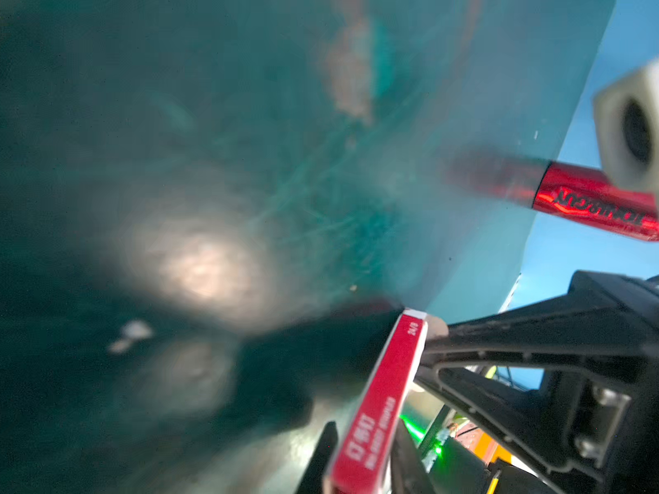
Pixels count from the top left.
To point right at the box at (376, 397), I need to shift 0.4 centimetres right and 2.3 centimetres up.
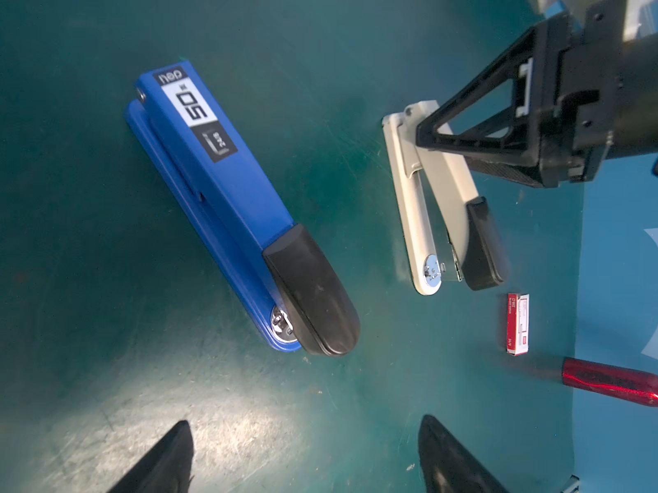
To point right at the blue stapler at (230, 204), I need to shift 2.9 centimetres left and 5.9 centimetres up.
